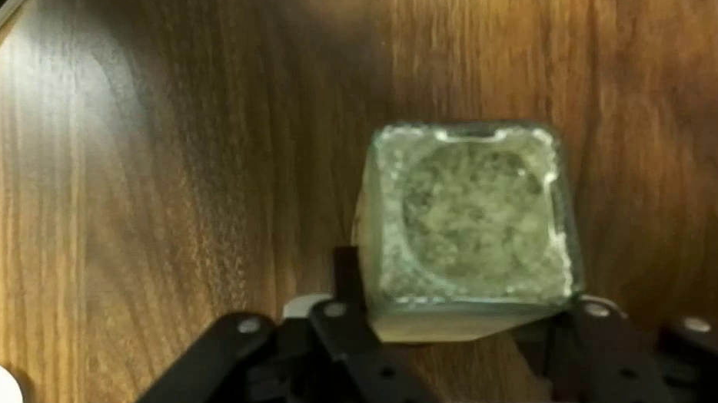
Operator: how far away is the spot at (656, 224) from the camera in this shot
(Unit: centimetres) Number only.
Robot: 24.0
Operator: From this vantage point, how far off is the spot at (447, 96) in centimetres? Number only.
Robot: 24.7
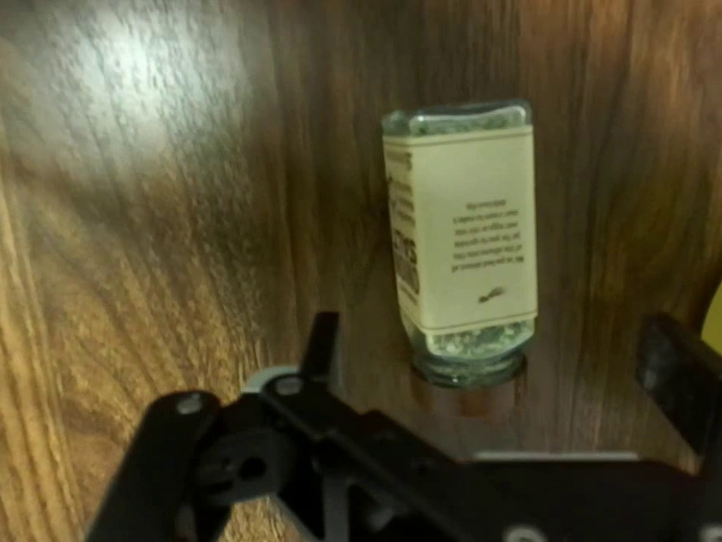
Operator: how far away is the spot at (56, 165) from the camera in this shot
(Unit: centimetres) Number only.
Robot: 18.5
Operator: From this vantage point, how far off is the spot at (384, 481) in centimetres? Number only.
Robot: 8.2
